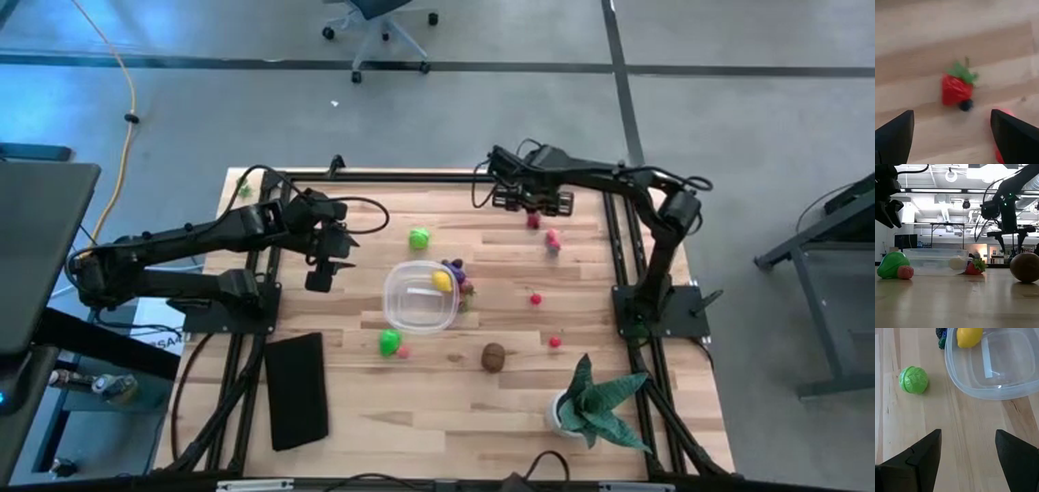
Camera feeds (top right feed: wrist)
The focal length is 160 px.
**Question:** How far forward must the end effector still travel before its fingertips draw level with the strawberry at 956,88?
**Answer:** Around 4.2 cm to go.

